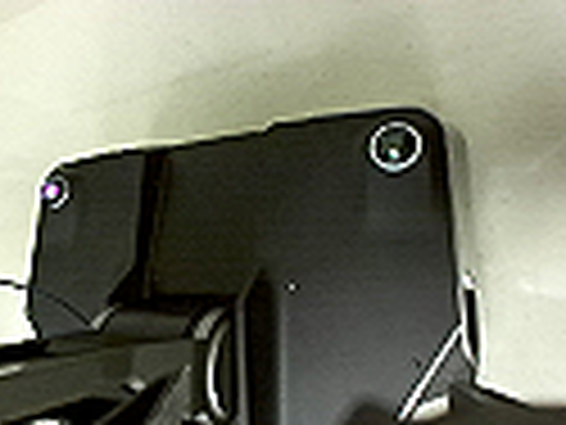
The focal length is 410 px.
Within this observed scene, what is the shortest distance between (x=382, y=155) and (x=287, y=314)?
0.211 m

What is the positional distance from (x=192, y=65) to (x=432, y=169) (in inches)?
25.94

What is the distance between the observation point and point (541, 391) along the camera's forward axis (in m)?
0.629

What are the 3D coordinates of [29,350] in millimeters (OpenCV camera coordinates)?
(-196, 107, 303)

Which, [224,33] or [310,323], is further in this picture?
[224,33]

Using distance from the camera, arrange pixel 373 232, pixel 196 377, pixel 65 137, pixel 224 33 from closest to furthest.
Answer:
1. pixel 196 377
2. pixel 373 232
3. pixel 224 33
4. pixel 65 137

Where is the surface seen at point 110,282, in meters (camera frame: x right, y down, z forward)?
(-0.252, 0.103, 0.584)

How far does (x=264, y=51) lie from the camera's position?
0.859 m

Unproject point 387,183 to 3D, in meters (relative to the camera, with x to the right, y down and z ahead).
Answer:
(0.115, -0.033, 0.468)

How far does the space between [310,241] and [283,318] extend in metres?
0.095

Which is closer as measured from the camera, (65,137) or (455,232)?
(455,232)

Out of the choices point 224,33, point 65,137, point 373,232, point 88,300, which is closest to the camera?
point 373,232

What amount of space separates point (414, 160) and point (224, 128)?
0.511m

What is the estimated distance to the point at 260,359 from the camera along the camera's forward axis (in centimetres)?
46.6

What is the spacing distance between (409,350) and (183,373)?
23.1cm

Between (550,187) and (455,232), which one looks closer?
(455,232)

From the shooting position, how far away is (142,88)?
3.160 feet

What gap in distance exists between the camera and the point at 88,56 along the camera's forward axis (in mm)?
1040

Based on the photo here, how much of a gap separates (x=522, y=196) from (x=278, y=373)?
1.561 feet

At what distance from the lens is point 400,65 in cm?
76.0

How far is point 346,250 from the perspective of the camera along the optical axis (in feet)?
1.546

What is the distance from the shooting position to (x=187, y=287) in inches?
22.38

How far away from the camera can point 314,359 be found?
459 millimetres
